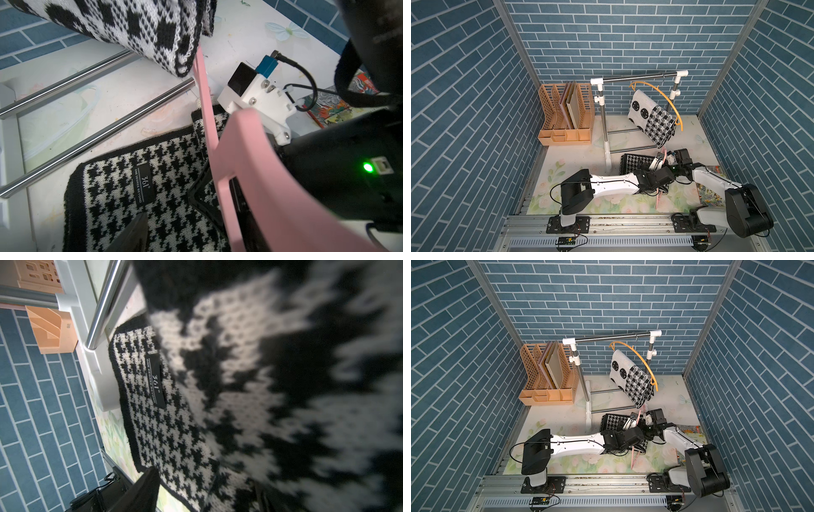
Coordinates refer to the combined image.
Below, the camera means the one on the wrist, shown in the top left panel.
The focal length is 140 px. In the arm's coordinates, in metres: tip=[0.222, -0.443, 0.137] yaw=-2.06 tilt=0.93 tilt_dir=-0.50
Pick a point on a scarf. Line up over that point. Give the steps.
Scarf: pixel (113, 185)
Where the gripper would land: (197, 208)
Error right in the image ~ -0.130 m
Error up in the image ~ 0.031 m
Image right, in the arm's axes = (cos(yaw), sin(yaw)) = (cos(-2.06), sin(-2.06)) = (-0.470, -0.883)
Image up, in the arm's axes = (-sin(yaw), cos(yaw)) = (0.883, -0.470)
Move = error right * image right + error up * image up = -0.130 * (-0.470, -0.883) + 0.031 * (0.883, -0.470) = (0.088, 0.100) m
Goal = tip + move = (0.222, -0.443) + (0.088, 0.100) = (0.310, -0.343) m
Distance to move = sqrt(0.088**2 + 0.100**2) = 0.133 m
Lined up before the move (within 0.02 m)? 0.133 >= 0.02, so no
